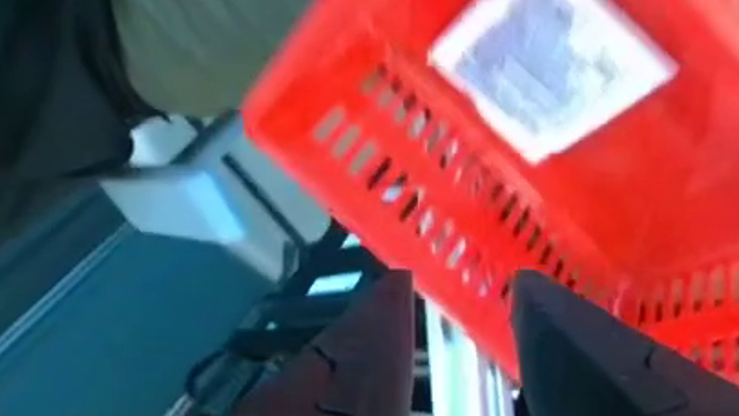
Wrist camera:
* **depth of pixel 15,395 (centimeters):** 155.0
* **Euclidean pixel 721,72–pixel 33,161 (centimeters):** 47.1
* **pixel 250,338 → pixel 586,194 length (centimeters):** 25.4
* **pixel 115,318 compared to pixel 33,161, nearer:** pixel 33,161
